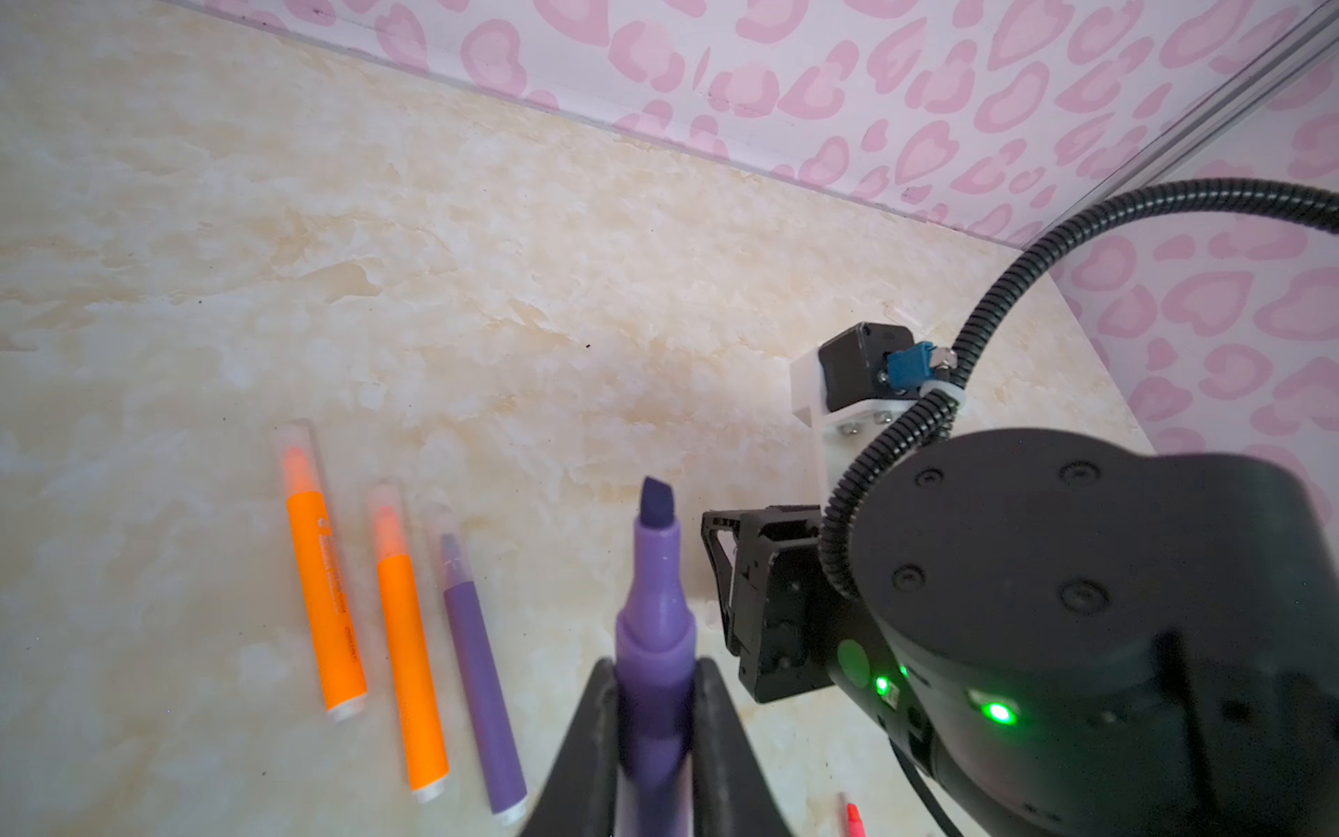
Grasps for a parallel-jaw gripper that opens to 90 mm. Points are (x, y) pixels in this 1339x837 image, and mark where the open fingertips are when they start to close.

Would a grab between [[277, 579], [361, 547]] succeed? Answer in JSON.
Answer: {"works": true}

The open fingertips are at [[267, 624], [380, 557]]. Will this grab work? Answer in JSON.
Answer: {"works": false, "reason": "blocked"}

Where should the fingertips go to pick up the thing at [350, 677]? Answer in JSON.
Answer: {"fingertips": [[273, 582], [365, 550]]}

